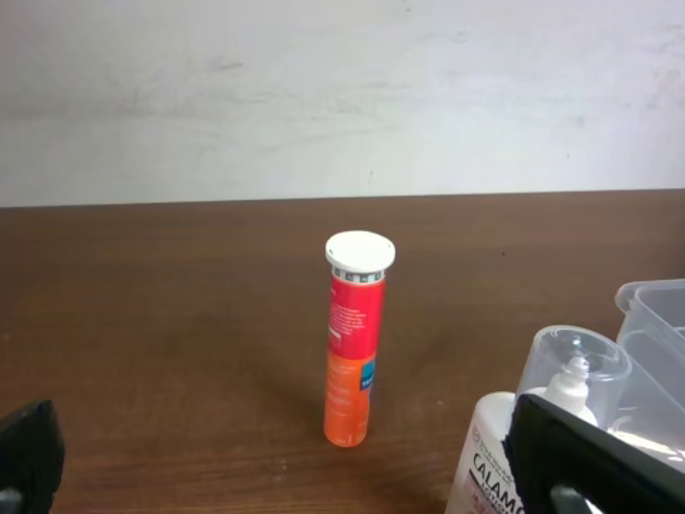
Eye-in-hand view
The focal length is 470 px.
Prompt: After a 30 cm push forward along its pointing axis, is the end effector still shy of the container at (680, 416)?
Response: No

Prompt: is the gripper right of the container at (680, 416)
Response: No

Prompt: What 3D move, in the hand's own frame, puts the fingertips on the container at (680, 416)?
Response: Right: 20.5 cm, down: 10.7 cm and forward: 10.9 cm

